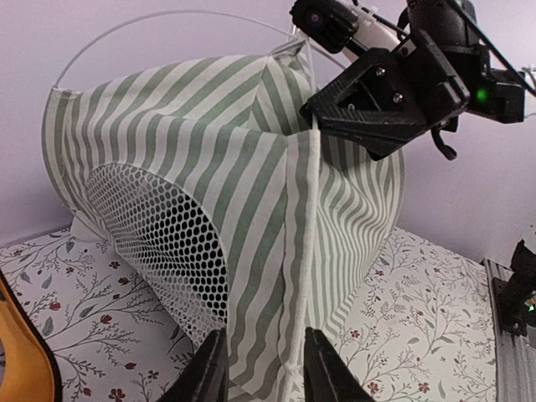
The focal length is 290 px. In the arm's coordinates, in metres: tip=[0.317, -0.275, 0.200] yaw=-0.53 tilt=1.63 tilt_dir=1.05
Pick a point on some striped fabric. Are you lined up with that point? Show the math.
Striped fabric: pixel (302, 217)
Spot straight below the gripper: below the image
Gap right in the image ≈ 0.013 m
Gap up in the image ≈ 0.059 m
Image right, in the arm's axes = (cos(yaw), sin(yaw)) = (cos(-0.53), sin(-0.53)) = (0.863, -0.506)
Image up, in the arm's axes = (-sin(yaw), cos(yaw)) = (0.506, 0.863)
Move = gap right × image right + gap up × image up = 0.013 × (0.863, -0.506) + 0.059 × (0.506, 0.863) = (0.041, 0.044) m
Target = tip + move = (0.317, -0.275) + (0.041, 0.044) = (0.358, -0.231) m
Distance to move = √(0.041² + 0.044²) = 0.060 m
Lined up (within 0.02 m)? 0.060 ≥ 0.02, so no
